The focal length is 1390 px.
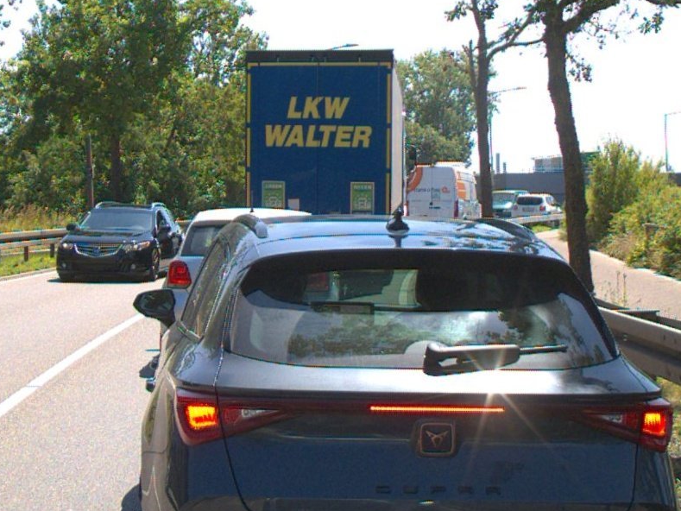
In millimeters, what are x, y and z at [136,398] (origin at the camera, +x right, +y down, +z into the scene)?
(-1596, 1068, 10882)

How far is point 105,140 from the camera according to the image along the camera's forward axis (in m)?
41.9

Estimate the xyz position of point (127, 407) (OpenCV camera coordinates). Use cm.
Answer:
(-159, 109, 1037)

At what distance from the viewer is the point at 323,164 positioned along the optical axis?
24.2 meters

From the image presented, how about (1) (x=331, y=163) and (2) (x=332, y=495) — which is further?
(1) (x=331, y=163)

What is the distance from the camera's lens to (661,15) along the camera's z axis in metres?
16.6

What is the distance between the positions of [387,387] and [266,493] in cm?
45

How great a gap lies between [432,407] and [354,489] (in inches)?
12.8

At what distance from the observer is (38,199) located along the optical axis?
5124 cm

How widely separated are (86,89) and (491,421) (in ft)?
117

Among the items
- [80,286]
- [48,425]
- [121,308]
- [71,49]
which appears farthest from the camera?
[71,49]

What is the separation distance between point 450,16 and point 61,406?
719 centimetres

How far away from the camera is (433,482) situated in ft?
13.0

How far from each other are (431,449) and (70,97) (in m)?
37.2

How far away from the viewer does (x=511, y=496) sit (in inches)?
156

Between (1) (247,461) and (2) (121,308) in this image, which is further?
(2) (121,308)

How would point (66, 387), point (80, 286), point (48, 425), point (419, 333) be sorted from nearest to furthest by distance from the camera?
point (419, 333) < point (48, 425) < point (66, 387) < point (80, 286)

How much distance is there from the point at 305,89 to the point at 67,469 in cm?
1678

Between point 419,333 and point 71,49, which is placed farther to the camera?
point 71,49

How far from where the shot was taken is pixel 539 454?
402 cm

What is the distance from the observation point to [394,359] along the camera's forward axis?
4065mm

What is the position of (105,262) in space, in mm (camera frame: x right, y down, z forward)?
(-4349, 135, 25614)

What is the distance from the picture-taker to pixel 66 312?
18.5 m
